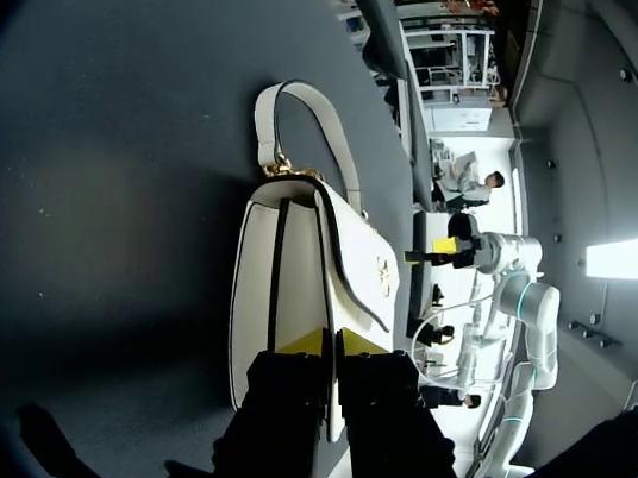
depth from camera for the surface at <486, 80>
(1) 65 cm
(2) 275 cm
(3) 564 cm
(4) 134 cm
2
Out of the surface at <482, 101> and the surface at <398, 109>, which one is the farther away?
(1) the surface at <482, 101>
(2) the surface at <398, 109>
1
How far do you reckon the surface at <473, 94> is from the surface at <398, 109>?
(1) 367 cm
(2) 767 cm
1
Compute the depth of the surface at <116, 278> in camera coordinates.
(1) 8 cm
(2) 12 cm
1
